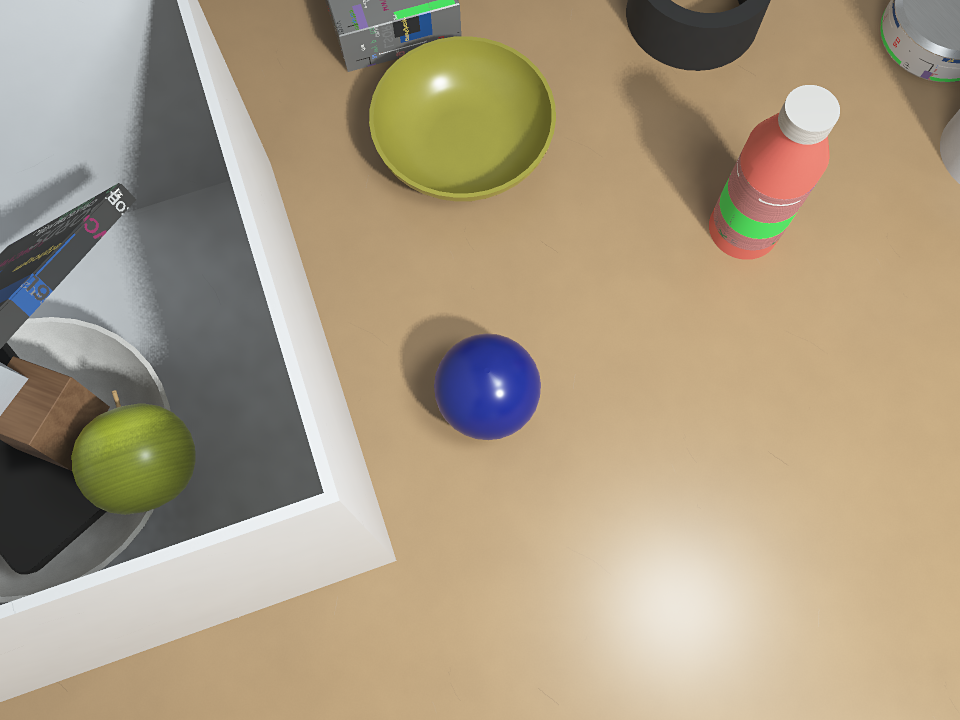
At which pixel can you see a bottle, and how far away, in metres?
(775, 174), 0.529 metres

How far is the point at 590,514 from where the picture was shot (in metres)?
0.574

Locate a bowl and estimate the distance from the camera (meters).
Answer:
(462, 118), 0.663 meters

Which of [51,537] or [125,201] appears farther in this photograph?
[51,537]

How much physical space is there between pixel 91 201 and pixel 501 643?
34.8 cm

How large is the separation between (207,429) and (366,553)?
160mm

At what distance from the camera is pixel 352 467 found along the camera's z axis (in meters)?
0.473

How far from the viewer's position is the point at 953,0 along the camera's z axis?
652 mm

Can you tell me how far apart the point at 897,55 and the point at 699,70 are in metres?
0.144

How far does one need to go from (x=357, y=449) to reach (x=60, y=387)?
17.0 cm

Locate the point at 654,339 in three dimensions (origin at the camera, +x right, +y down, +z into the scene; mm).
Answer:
(118, -14, 611)

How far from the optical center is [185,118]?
1.881 feet

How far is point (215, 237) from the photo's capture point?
0.637m

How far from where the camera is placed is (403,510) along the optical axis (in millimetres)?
577

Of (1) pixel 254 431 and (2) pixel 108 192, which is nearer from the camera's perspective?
(2) pixel 108 192

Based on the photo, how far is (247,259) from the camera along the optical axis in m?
0.631

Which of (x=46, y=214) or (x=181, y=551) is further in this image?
(x=46, y=214)

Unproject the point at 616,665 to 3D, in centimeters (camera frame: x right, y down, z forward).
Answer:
(8.2, 18.4, 54.5)

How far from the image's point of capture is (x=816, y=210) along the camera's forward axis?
64.0 centimetres
